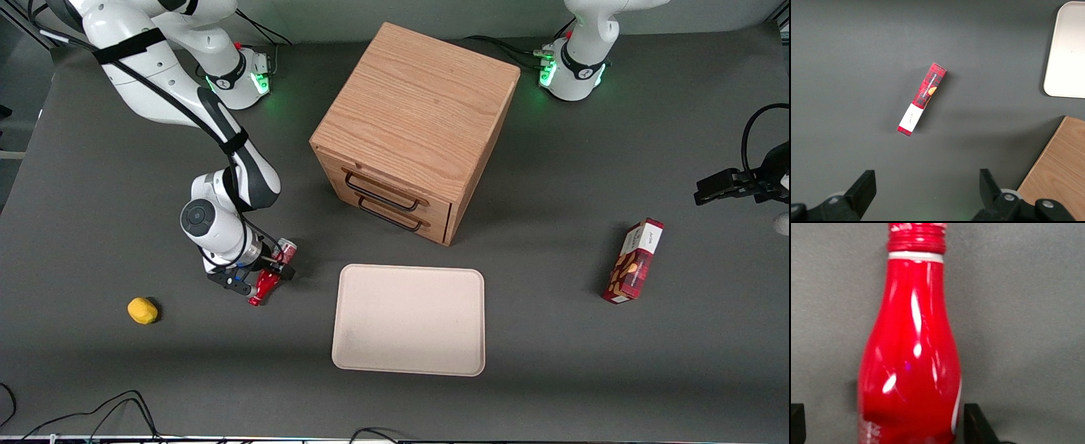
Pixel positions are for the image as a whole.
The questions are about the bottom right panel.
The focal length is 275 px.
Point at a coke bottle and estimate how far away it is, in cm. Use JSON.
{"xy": [910, 350], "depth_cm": 11.7}
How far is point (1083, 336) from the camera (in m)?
0.150
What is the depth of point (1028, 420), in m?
0.158
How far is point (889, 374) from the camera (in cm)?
11.7
